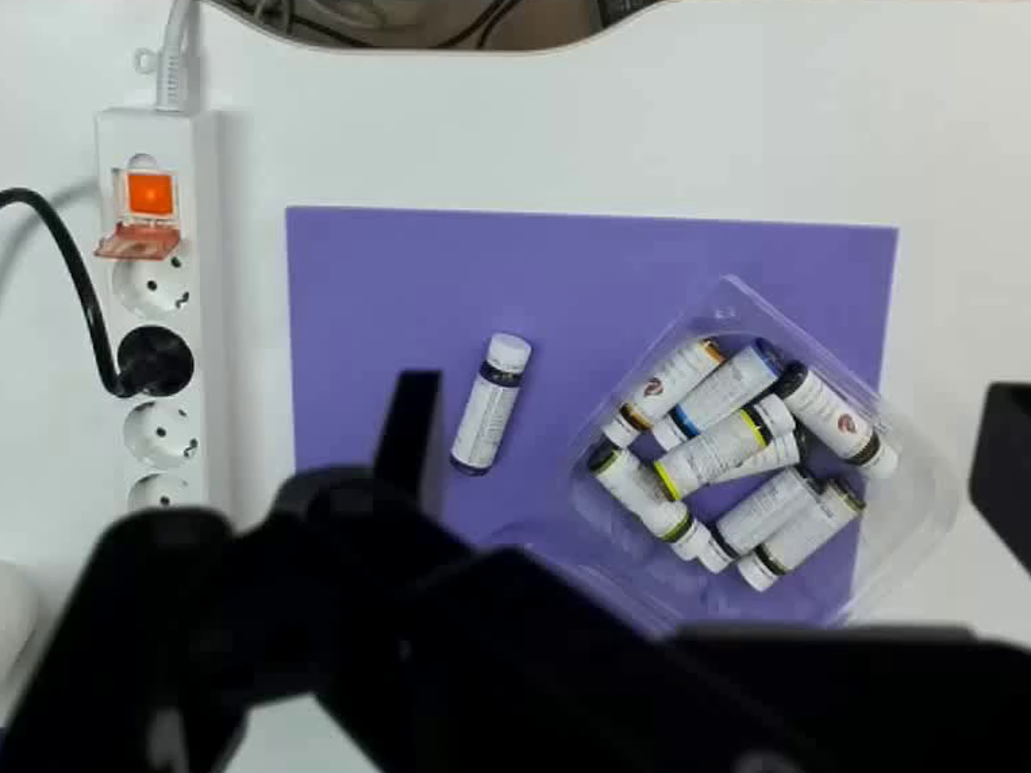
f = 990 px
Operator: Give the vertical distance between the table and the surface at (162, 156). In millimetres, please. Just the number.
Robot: 28
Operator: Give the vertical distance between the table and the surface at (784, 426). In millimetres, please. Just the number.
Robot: 37
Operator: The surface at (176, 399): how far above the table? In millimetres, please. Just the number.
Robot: 23
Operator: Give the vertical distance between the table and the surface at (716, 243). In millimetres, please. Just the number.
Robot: 0
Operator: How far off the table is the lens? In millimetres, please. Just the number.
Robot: 516
